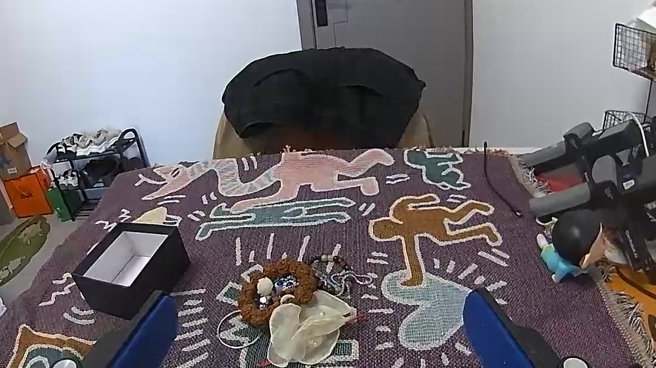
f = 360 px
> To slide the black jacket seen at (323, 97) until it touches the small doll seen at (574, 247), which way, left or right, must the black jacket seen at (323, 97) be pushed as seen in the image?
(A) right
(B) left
(A)
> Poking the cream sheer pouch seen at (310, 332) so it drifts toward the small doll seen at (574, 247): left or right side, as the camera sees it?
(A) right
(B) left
(B)
